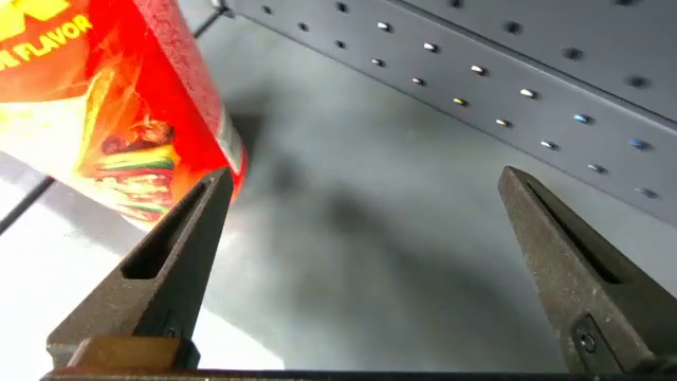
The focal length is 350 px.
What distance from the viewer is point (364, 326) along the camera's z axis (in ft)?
0.49

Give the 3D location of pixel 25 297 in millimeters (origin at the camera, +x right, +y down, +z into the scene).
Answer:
(-141, 48, 156)

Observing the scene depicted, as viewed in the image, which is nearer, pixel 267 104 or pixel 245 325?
pixel 245 325

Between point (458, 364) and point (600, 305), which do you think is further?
point (458, 364)

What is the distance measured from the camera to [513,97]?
0.16m

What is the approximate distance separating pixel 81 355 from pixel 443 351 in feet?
0.43

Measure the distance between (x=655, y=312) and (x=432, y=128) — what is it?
132mm

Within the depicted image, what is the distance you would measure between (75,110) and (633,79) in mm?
184

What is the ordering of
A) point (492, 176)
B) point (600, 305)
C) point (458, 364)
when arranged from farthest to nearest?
point (492, 176) > point (458, 364) > point (600, 305)

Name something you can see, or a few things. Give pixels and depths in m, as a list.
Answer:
- red canister (116, 106): 0.089 m

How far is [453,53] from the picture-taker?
0.16 m

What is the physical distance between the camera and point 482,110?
177 mm

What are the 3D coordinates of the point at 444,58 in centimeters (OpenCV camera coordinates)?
(5.1, -6.4, 16.7)

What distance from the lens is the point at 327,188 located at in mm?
173

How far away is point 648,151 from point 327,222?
14.4cm

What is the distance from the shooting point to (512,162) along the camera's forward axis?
180 mm

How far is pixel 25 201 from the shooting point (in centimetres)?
17.4

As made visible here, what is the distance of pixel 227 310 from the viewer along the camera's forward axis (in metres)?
0.15
